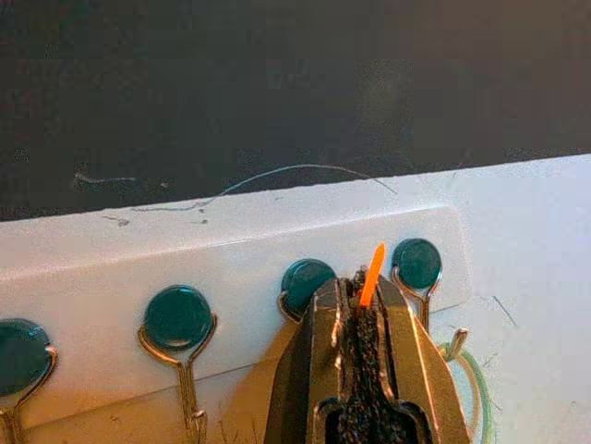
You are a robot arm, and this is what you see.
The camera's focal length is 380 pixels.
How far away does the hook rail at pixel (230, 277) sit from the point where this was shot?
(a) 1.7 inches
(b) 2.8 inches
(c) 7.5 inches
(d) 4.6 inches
d
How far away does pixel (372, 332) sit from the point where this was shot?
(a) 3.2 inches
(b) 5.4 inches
a
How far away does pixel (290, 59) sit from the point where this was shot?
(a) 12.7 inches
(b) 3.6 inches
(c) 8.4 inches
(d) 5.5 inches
d
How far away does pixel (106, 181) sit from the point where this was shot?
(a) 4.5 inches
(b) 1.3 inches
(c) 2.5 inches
a
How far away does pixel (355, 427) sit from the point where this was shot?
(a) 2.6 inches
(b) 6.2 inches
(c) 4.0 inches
a
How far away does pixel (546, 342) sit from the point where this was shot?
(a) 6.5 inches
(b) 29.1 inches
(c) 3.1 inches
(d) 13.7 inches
a
